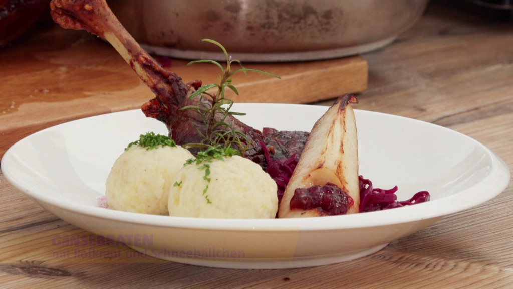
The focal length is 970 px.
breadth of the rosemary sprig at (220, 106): 65 millimeters
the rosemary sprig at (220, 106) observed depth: 625 millimeters
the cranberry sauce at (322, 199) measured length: 36 millimeters
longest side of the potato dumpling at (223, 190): 59 millimeters
